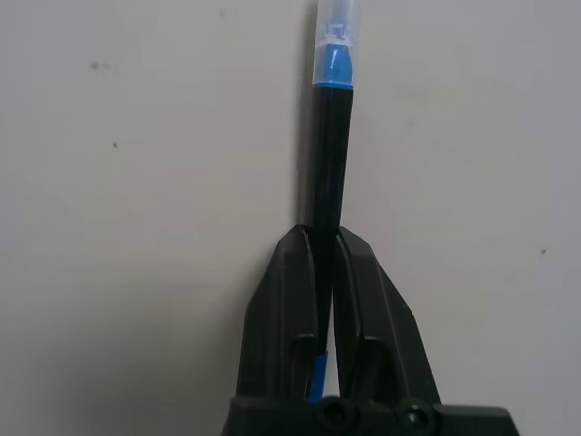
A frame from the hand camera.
3D distance between the blue cap @ (337, 65) and the spot at pixel (121, 113) (m):
0.071
depth of the blue cap @ (337, 65) (m):
0.108
depth of the spot at pixel (38, 183) (m):
0.127
depth reading for the spot at pixel (492, 269) (m):
0.135
the spot at pixel (158, 302) depth (from camera) (m):
0.135
camera range to the spot at pixel (6, 39) (m):
0.120
sensor-to-spot at pixel (121, 113) distance (m):
0.124
the spot at pixel (1, 262) z distance from camera (m):
0.132
